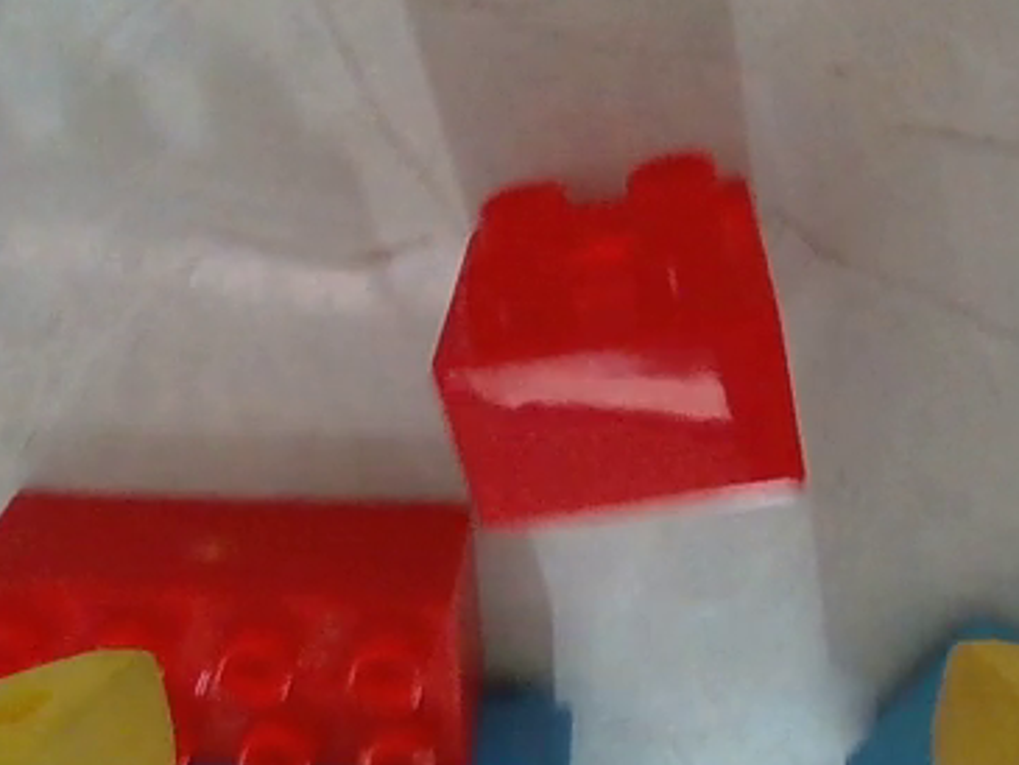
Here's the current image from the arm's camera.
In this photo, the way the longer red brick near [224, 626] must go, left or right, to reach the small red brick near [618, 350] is right.
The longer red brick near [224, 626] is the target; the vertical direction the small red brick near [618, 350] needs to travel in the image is down.
